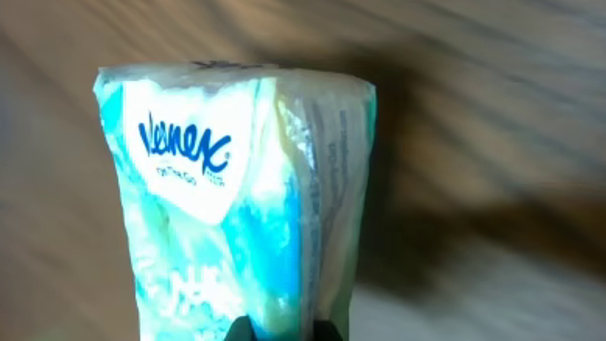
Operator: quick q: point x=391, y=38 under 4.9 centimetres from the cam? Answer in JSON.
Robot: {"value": false}
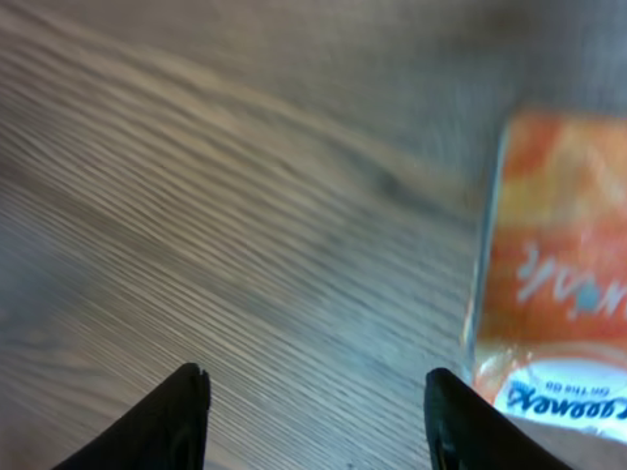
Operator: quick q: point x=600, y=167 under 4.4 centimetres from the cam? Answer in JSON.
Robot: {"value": false}
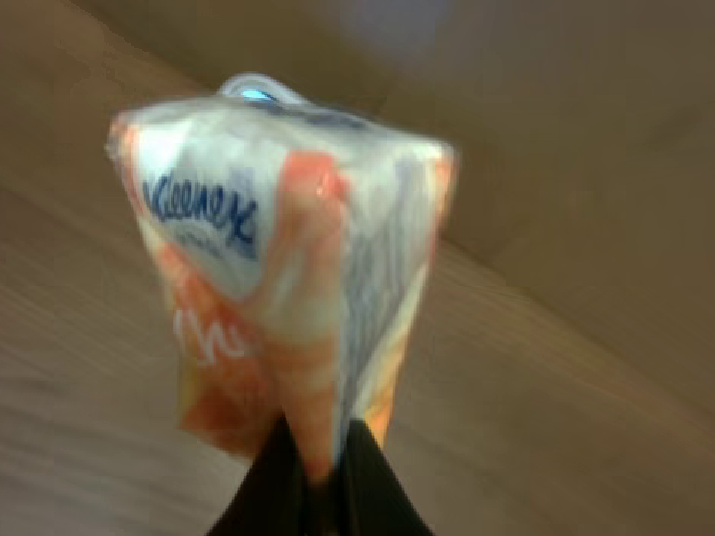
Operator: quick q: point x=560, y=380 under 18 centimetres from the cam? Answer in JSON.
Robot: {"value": false}
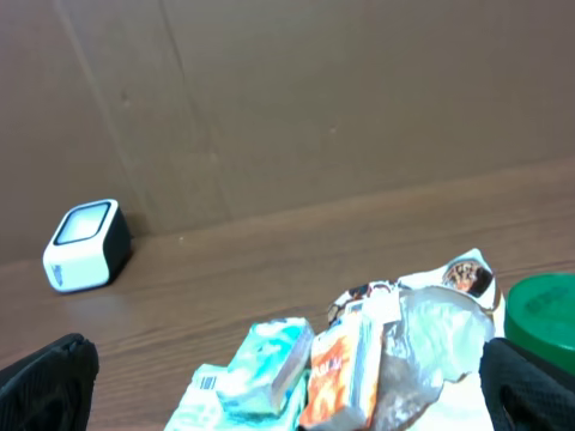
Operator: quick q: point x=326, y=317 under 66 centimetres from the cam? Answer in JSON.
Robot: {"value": true}
